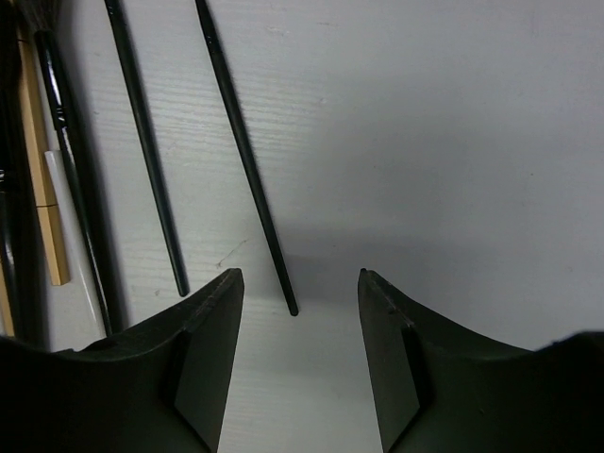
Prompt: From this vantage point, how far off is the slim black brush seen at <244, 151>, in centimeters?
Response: 16.7 cm

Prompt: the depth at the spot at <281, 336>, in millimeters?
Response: 186 mm

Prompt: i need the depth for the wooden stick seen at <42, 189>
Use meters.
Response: 0.171 m

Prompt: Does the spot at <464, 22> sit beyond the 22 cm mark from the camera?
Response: No

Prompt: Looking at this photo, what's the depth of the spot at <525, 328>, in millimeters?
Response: 181 mm

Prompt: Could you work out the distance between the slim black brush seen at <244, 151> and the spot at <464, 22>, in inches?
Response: 4.3 in

